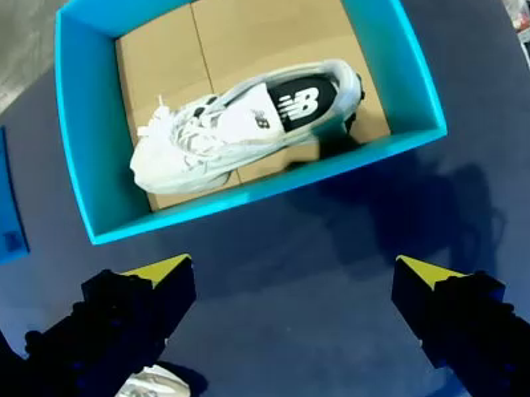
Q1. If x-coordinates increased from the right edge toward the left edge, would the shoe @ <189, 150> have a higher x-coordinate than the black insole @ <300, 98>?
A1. yes

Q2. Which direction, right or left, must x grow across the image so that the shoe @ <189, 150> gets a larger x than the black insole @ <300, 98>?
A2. left

